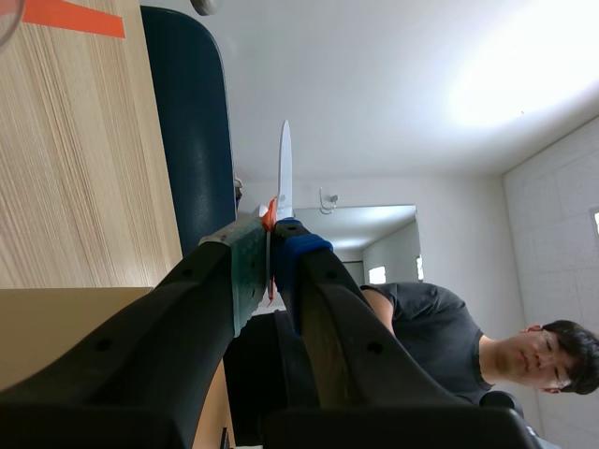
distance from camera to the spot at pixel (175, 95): 0.50m
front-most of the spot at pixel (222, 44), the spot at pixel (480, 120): the spot at pixel (222, 44)
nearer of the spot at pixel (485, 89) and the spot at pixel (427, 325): the spot at pixel (427, 325)
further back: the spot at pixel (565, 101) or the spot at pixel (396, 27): the spot at pixel (565, 101)
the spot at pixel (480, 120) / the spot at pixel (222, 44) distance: 1.29m
